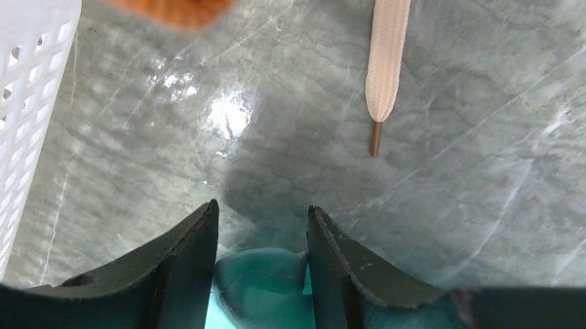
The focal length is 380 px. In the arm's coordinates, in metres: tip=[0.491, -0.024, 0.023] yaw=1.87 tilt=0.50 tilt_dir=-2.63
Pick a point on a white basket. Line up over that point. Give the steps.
White basket: pixel (23, 15)
Going straight down, the gripper lands at: (265, 202)
Offset right in the picture ≈ -0.055 m
Offset up in the picture ≈ 0.072 m
Picture right, in the arm's axes = (cos(yaw), sin(yaw)) = (cos(1.87), sin(1.87)) = (-0.295, 0.956)
Picture up, in the arm's axes = (-sin(yaw), cos(yaw)) = (-0.956, -0.295)
Move = offset right × picture right + offset up × picture up = -0.055 × (-0.295, 0.956) + 0.072 × (-0.956, -0.295) = (-0.053, -0.074) m
New position = tip + move = (0.491, -0.024) + (-0.053, -0.074) = (0.438, -0.098) m
Distance to move = √((-0.053)² + (-0.074)²) = 0.091 m
Lined up already (within 0.02 m)? 0.091 ≥ 0.02, so no
